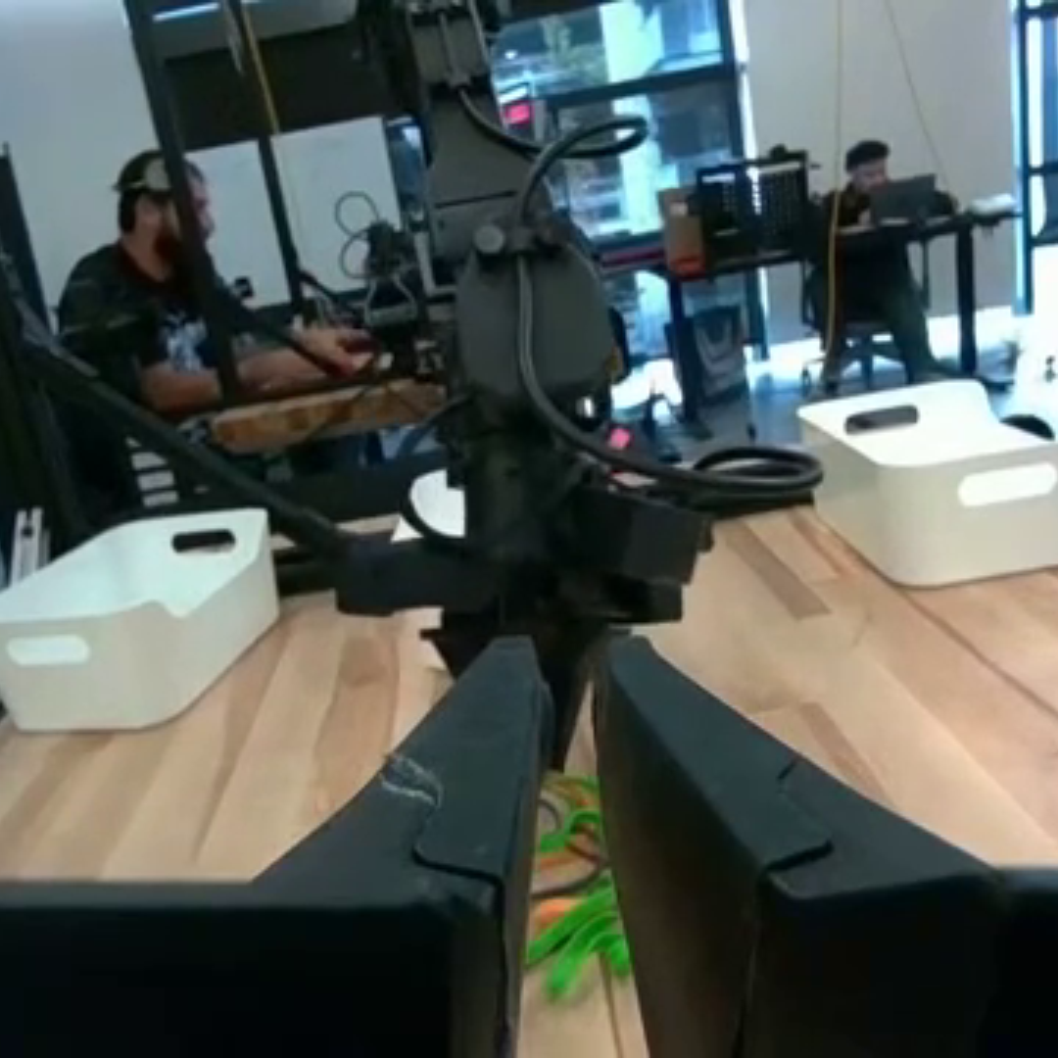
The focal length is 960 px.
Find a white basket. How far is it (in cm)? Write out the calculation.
Position in the image: (119, 630)
Opposite edges: (3, 695), (268, 557)
Size in the image = √((268 − 3)² + (695 − 557)²) = 299 px
Actual size ≈ 19.3 cm
Depth = focal length × actual size / size in the image = 960 × 19.3 / 299 = 62.0 cm
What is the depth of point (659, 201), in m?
3.494
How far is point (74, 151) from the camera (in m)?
3.443
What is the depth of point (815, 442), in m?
0.708
